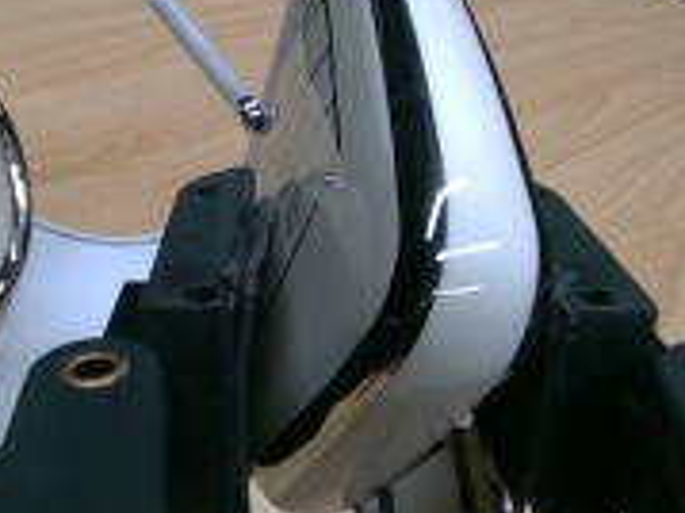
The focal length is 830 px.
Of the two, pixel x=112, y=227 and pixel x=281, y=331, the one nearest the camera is pixel x=281, y=331.
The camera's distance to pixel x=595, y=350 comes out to 7.8 centimeters.
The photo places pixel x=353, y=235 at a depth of 7.7 centimeters.
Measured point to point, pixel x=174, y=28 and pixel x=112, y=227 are 10.4 centimeters apart.
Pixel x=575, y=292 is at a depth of 8.0 centimeters.
